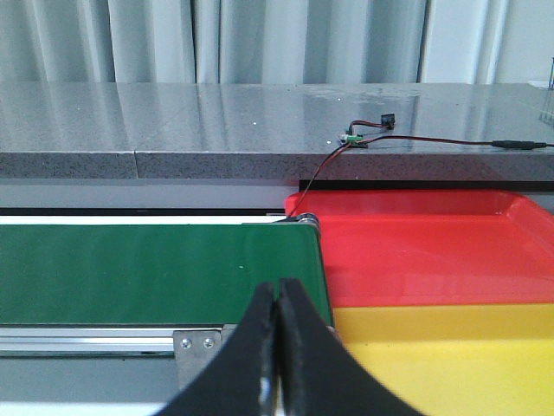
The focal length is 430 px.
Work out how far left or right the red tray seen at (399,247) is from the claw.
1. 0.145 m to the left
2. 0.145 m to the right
2. 0.145 m to the right
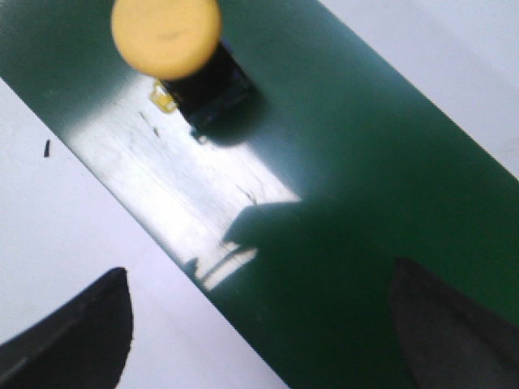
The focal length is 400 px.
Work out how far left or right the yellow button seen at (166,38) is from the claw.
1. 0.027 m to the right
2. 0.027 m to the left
2. 0.027 m to the left
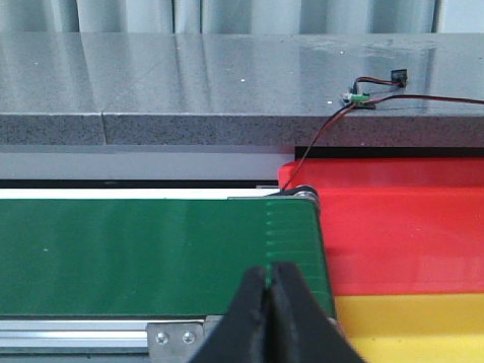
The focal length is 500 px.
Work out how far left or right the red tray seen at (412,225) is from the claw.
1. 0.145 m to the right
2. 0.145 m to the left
1. 0.145 m to the right
